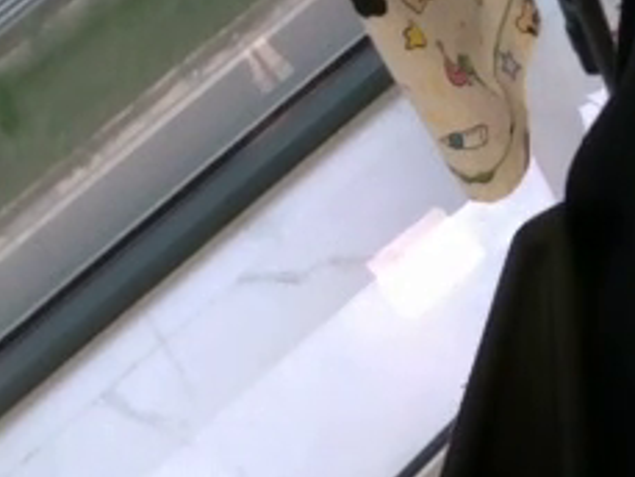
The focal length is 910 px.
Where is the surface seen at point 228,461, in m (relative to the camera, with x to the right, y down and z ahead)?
(-0.129, 0.338, 1.404)

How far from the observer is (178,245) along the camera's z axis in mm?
1654

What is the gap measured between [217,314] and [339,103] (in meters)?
0.43

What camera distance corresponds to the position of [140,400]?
1.55 m

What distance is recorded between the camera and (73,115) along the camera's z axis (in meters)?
1.53

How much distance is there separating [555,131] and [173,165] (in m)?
0.67

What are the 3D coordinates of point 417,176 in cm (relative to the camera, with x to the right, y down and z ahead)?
(16.9, -10.3, 153.0)

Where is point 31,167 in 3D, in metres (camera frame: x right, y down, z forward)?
(-0.440, -0.109, 1.550)

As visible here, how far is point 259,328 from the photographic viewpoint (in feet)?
4.98

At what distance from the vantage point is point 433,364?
132.6 cm

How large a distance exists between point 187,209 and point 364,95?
37.2 cm

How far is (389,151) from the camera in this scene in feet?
5.22

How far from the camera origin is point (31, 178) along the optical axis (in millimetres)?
1559

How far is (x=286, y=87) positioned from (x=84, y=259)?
0.46 metres

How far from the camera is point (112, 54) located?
1.50 meters

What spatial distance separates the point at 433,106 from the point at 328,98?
1.02 m

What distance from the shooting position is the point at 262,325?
1.52 metres

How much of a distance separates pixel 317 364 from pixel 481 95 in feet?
2.70
